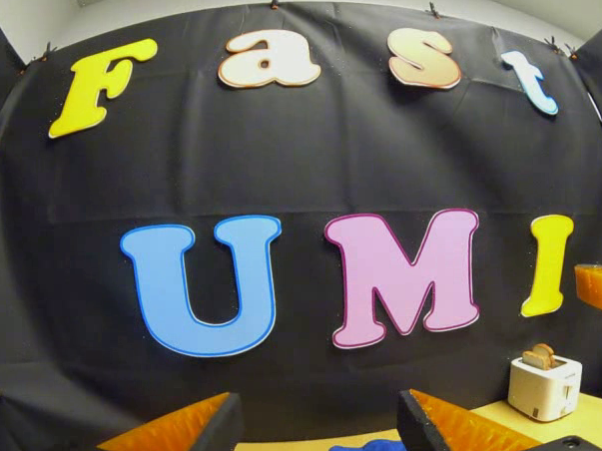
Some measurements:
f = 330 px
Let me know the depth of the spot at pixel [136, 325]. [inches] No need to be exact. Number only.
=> 23
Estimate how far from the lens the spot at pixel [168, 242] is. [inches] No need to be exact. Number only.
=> 24
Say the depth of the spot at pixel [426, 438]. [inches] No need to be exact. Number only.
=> 3
